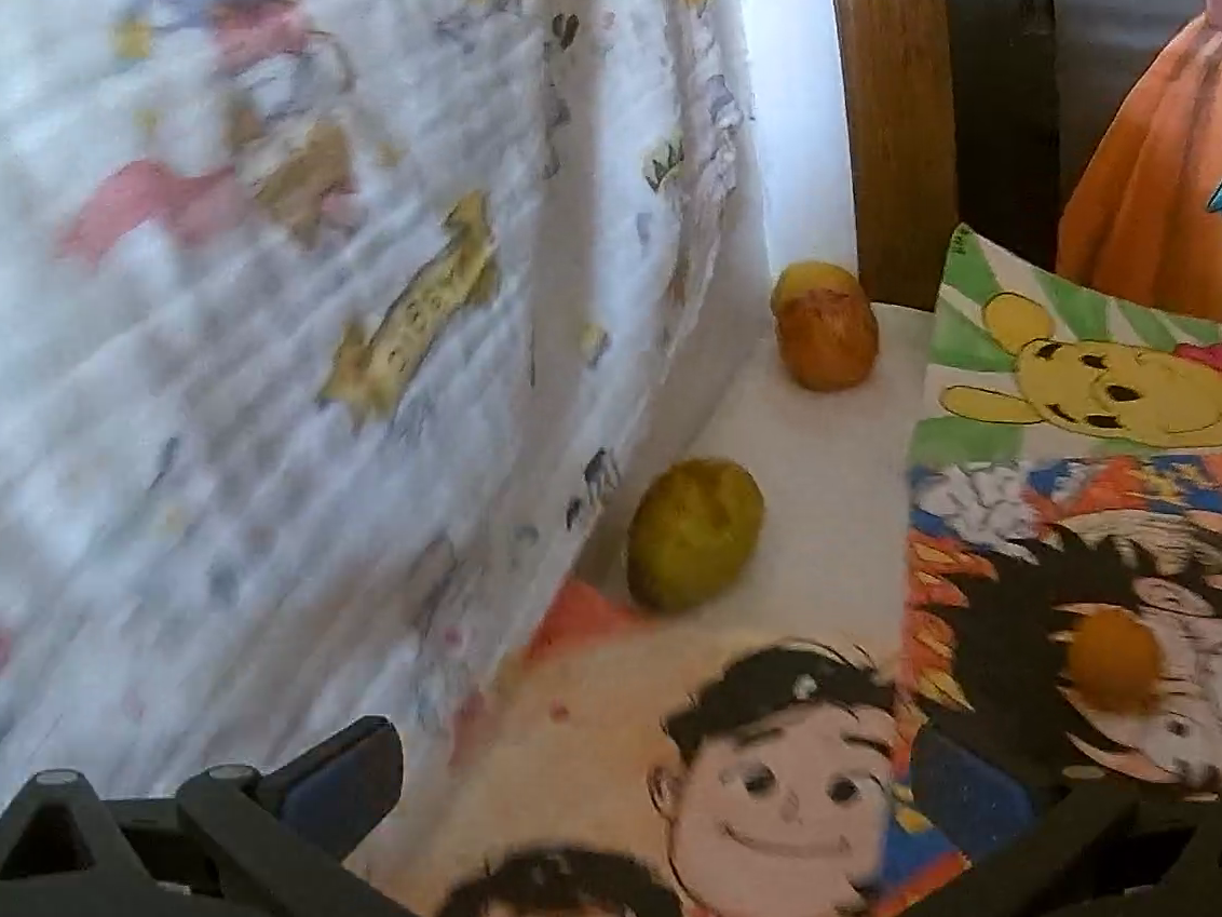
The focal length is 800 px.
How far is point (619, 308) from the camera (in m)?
0.297
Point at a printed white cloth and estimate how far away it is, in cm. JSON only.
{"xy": [219, 214], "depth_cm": 12.0}
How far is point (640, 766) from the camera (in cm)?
26.4
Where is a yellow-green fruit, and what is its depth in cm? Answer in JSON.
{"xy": [694, 533], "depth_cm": 31.0}
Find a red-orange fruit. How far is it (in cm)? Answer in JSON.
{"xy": [824, 338], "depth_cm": 45.7}
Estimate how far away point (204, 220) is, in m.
0.118
